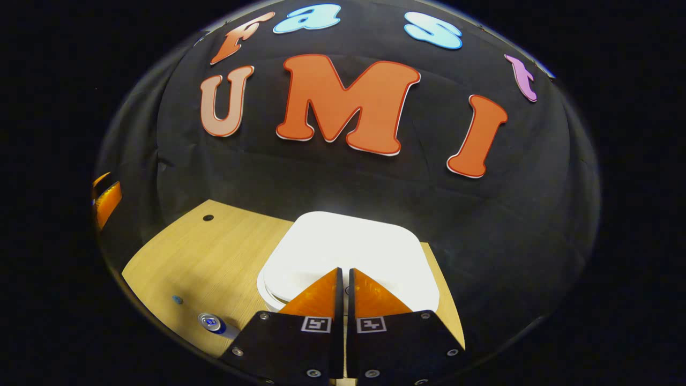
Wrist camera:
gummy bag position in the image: not visible
depth at point (x=460, y=250): 21.1 in
the wooden table seen at (x=209, y=257) vs point (x=454, y=200) nearer camera: the wooden table seen at (x=209, y=257)
lens-to-point (x=450, y=108) distance: 13.2 in
